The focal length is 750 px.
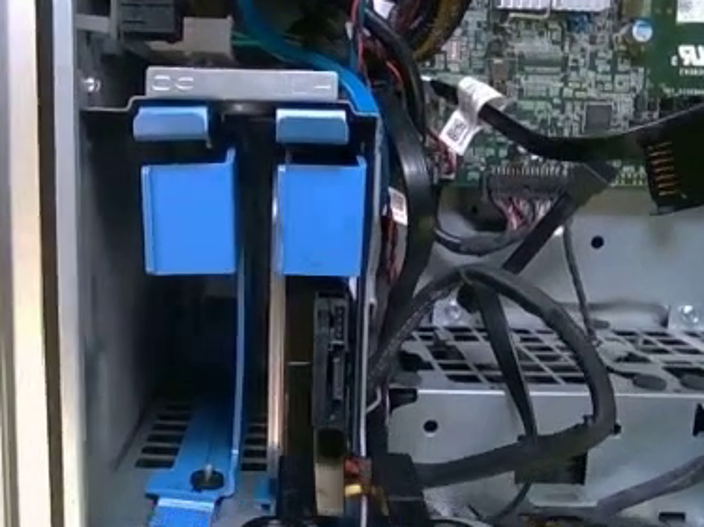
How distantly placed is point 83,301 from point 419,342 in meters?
0.163

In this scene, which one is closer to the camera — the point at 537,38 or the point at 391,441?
the point at 391,441

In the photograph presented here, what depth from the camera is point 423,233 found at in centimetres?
21.1

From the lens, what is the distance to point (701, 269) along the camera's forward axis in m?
0.343

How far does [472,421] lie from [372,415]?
33mm

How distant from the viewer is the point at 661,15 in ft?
1.014

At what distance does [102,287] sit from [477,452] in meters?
0.132

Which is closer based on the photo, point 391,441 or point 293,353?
point 293,353

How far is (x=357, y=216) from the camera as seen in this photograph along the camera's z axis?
17.5 centimetres

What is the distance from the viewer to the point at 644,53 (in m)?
0.311

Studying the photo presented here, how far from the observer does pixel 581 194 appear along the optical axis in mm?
297

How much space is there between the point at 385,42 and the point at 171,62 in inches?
2.53

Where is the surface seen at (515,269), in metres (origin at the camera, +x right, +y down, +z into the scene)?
(0.067, 0.002, 0.315)

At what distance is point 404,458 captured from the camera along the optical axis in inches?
6.19

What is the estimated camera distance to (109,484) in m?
0.210

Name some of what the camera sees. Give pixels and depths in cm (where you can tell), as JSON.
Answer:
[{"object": "disk", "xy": [321, 218], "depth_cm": 17.4}, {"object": "black wire plug", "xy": [393, 479]}]

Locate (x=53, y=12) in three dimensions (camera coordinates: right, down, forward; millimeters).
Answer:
(-63, -53, 149)
